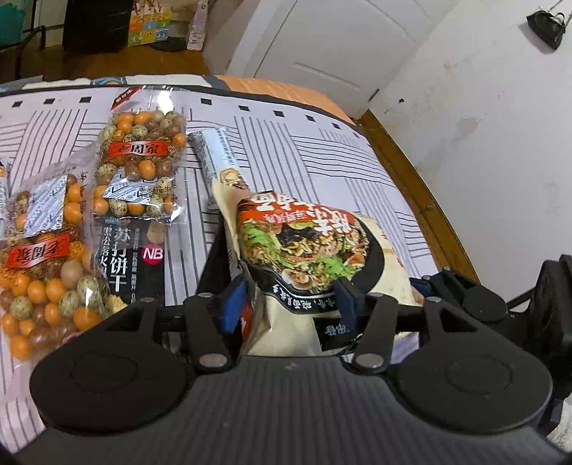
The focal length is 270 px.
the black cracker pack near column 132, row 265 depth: 16.2 cm
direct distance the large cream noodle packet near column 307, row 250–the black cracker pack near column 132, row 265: 12.1 cm
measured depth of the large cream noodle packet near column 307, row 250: 15.5 cm
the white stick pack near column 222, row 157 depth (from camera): 24.1 cm
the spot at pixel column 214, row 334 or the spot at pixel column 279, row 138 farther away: the spot at pixel column 279, row 138
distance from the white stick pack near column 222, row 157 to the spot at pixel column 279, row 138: 11.8 cm
